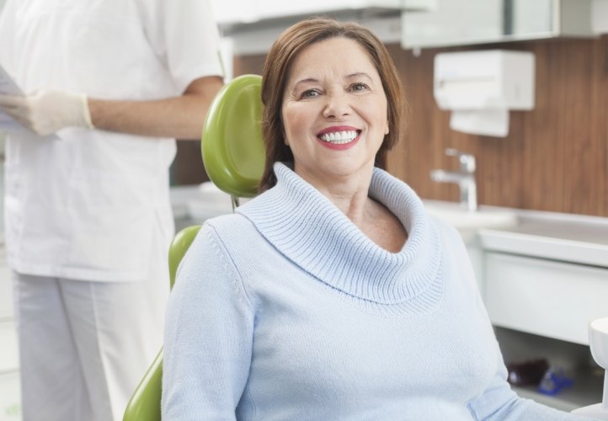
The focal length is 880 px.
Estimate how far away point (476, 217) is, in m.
2.83
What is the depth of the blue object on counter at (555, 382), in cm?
264.1
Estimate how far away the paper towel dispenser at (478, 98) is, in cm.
284.4
